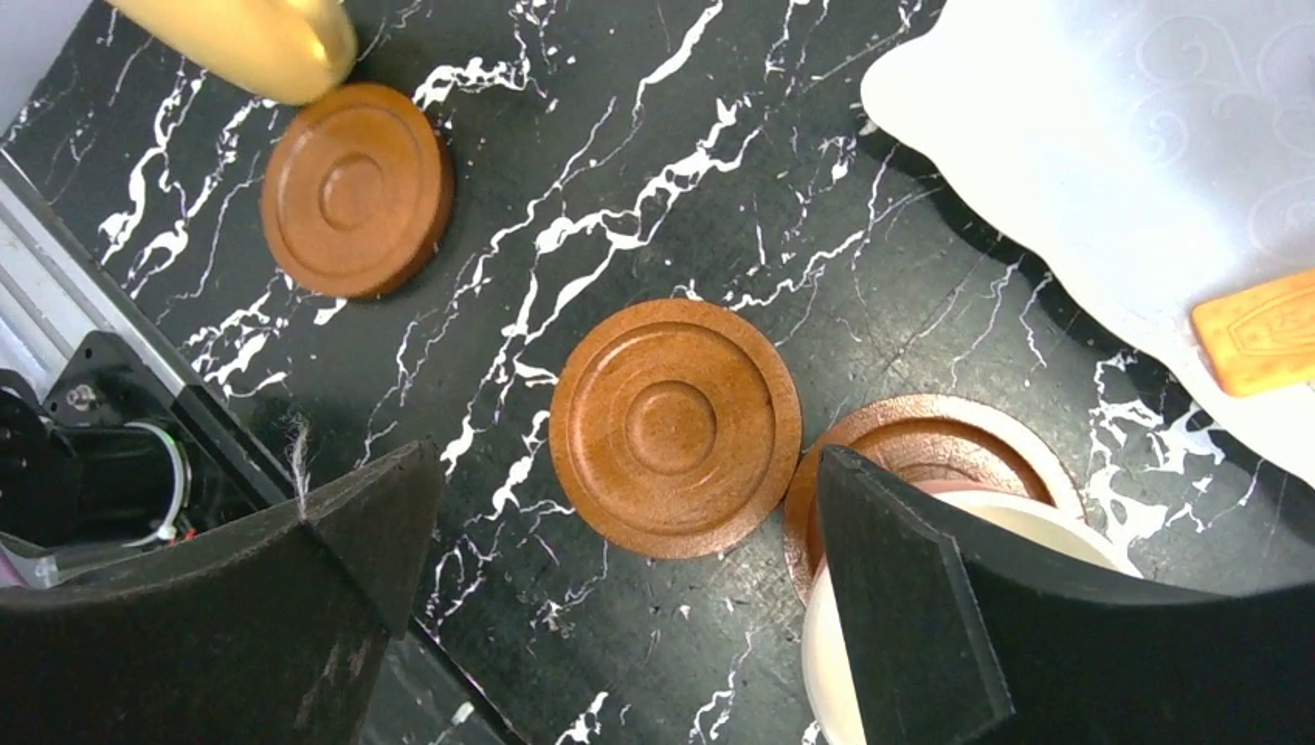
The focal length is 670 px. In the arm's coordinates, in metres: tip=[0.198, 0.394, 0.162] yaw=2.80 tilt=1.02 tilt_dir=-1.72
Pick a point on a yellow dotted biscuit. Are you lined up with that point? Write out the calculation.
Yellow dotted biscuit: at (1253, 325)
Spot straight below the gripper: (736, 459)
Gap right in the picture ≈ 0.176 m
Gap up in the picture ≈ 0.042 m
Picture right, in the arm's axes = (cos(yaw), sin(yaw)) = (cos(2.80), sin(2.80)) = (-0.942, 0.335)
Picture up, in the arm's axes = (-sin(yaw), cos(yaw)) = (-0.335, -0.942)
Move = gap right × picture right + gap up × picture up = 0.176 × (-0.942, 0.335) + 0.042 × (-0.335, -0.942) = (-0.180, 0.019) m
Target = tip + move = (0.198, 0.394) + (-0.180, 0.019) = (0.018, 0.413) m
Distance to move = √((-0.180)² + 0.019²) = 0.181 m
Lined up (within 0.02 m)? 0.181 ≥ 0.02, so no
